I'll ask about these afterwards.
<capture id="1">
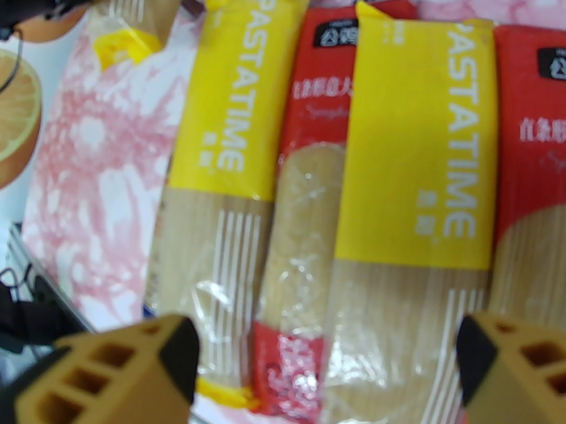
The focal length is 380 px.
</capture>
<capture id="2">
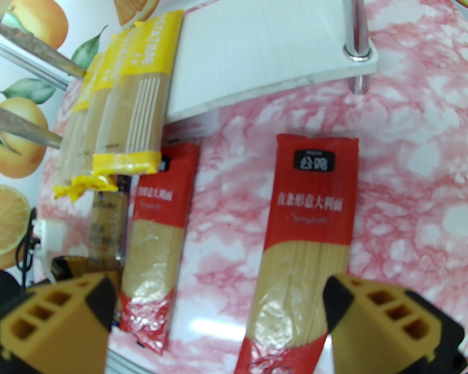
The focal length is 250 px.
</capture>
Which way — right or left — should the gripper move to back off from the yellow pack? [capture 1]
left
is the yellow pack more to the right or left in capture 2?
left
